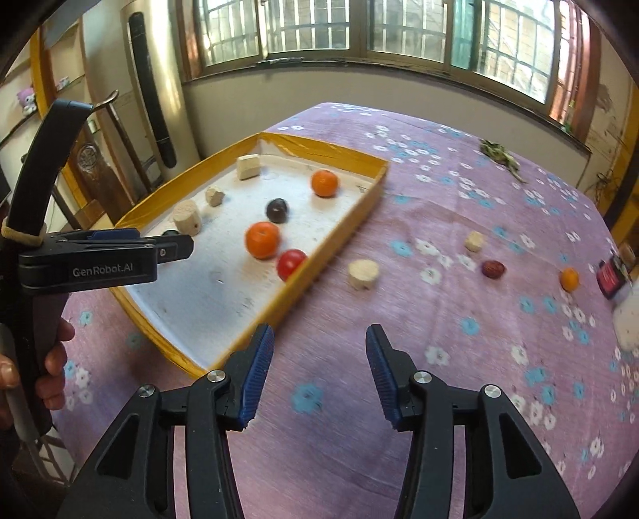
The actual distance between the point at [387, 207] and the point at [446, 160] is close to 22.2cm.
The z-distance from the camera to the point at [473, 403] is 6.3cm.
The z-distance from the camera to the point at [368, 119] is 47.6cm.
